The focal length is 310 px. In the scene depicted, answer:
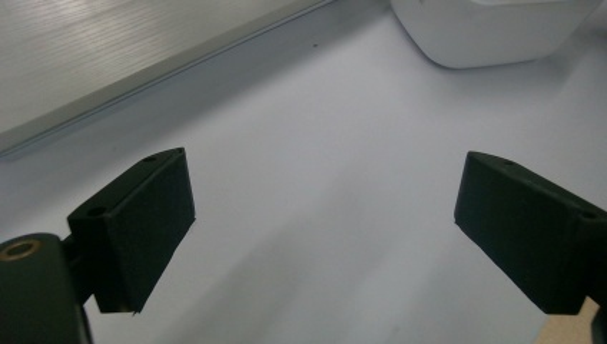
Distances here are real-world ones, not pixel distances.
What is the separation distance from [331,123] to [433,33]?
0.339 feet

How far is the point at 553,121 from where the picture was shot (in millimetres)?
215

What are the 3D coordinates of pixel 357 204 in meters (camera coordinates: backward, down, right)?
(-0.167, 0.017, 0.029)

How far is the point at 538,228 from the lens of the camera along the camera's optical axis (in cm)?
7.3

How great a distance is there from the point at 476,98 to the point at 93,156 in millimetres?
246

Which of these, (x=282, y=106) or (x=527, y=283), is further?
(x=282, y=106)

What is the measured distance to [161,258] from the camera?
0.272 feet

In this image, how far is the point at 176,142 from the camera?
177mm

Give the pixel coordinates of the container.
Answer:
[493,29]

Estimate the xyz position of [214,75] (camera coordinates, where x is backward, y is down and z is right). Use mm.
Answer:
(-208, -65, -60)

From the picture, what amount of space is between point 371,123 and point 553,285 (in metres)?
0.141

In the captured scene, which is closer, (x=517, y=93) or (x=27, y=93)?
(x=27, y=93)

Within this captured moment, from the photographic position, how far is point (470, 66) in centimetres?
23.1

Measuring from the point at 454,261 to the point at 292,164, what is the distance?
0.321 ft

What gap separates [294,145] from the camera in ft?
0.602

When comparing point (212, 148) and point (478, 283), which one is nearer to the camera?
point (478, 283)

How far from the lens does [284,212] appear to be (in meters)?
0.160

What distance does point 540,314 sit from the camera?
0.477 feet
